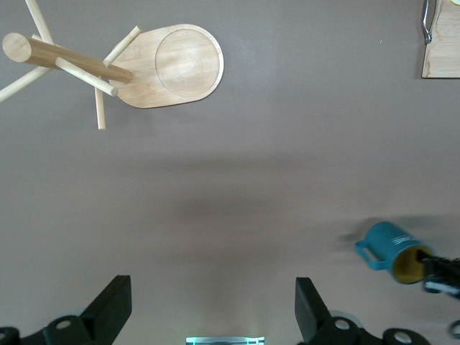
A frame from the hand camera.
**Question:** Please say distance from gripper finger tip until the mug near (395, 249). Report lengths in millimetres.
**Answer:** Estimated at 440 mm.

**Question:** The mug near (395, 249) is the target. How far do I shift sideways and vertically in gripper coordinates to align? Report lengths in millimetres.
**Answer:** It's 295 mm to the right and 95 mm down.

